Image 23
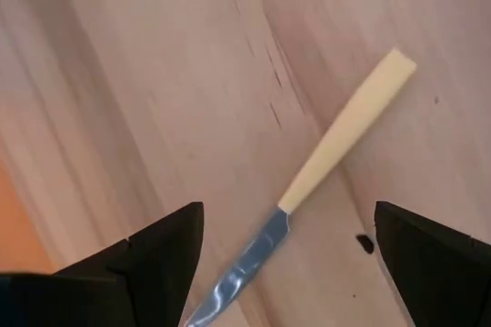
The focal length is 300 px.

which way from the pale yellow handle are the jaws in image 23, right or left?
left
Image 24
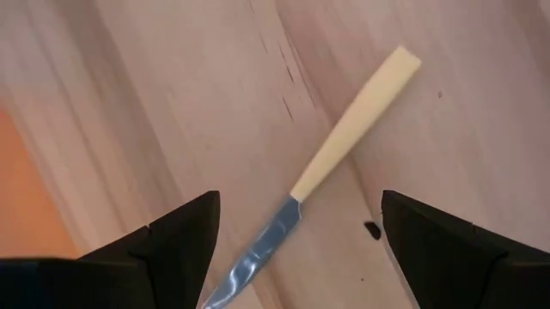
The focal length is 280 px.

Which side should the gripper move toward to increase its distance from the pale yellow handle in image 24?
left
